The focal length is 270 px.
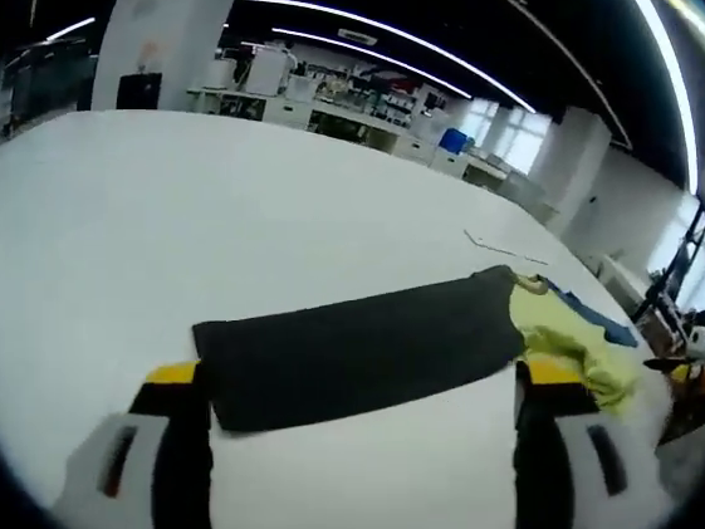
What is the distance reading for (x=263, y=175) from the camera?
430 mm

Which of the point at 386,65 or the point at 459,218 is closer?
the point at 459,218

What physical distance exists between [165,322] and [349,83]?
21.569ft

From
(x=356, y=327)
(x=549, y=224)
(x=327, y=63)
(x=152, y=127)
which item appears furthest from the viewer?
(x=327, y=63)

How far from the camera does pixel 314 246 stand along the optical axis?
310 millimetres

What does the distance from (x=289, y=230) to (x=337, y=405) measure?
0.714 feet

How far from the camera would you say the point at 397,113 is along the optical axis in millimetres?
5412

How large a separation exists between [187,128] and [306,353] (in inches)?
28.37

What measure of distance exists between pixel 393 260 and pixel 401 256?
21mm

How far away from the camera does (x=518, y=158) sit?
14.814ft

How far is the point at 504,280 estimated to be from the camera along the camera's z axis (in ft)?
1.246

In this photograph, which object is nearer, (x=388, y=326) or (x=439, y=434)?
(x=439, y=434)

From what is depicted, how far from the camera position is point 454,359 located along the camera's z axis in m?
0.227

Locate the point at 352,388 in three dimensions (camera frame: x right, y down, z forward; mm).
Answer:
(0, 91, 179)

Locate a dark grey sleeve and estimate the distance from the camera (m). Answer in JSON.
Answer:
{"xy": [360, 348], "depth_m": 0.208}

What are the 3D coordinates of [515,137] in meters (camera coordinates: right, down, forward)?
(3.631, -2.789, 4.574)

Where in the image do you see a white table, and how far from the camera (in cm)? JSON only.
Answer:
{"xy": [133, 210], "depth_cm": 24.5}

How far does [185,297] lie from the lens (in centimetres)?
19.1

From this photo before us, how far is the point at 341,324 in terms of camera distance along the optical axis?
0.224 metres
